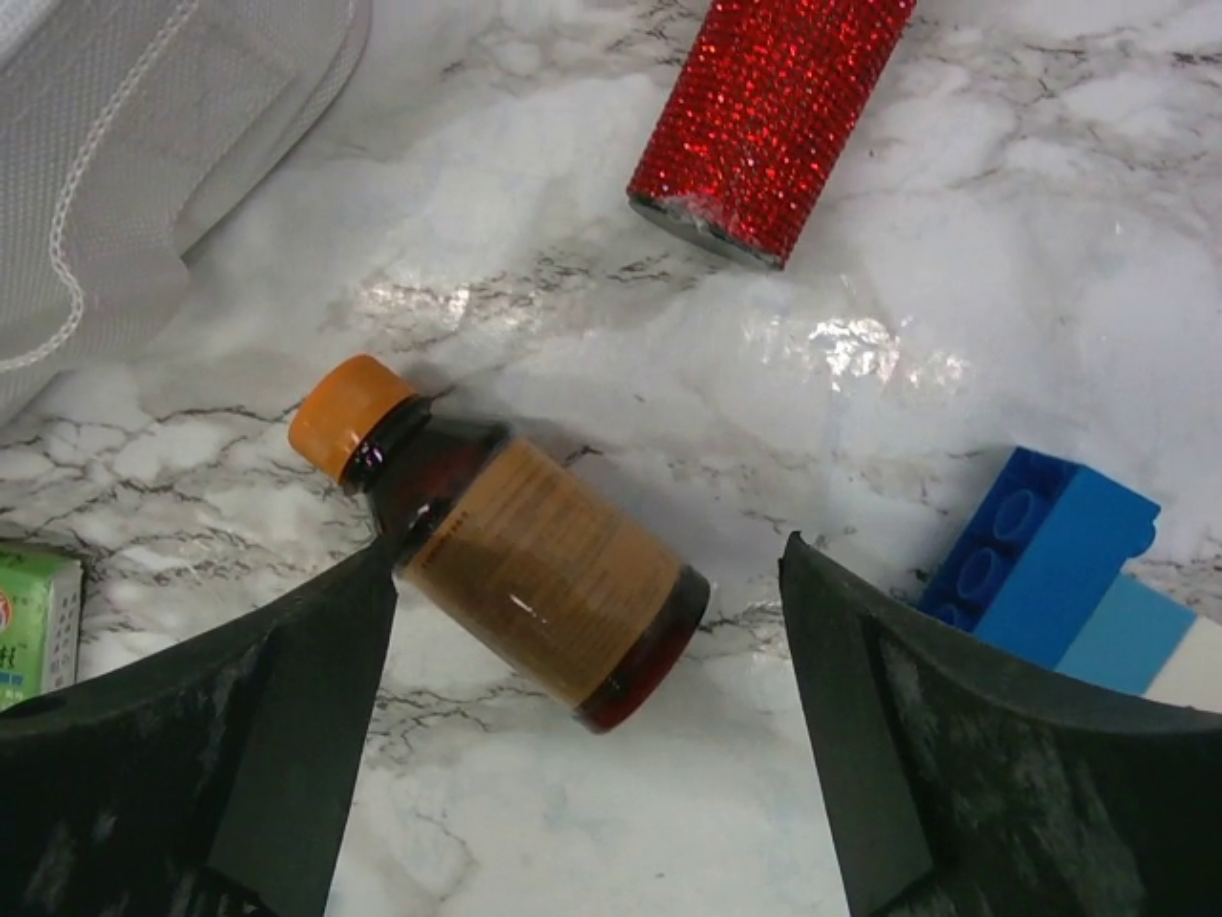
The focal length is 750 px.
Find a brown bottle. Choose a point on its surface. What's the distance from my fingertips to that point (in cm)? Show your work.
Where the fingertips would meet: pixel (585, 562), depth ≈ 14.9 cm
Brown bottle: pixel (537, 562), depth ≈ 15.7 cm
Forward = object depth - fingertip depth = 15.7 - 14.9 = 0.8 cm
Right of the fingertips ≈ -1.0 cm
Down from the fingertips ≈ 0.1 cm
Distance = sqrt(forward^2 + right^2 + down^2) = sqrt(0.8^2 + (-1.0)^2 + 0.1^2) = 1.3 cm
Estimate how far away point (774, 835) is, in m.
0.208
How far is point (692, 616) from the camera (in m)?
0.164
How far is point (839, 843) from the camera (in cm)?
11.2
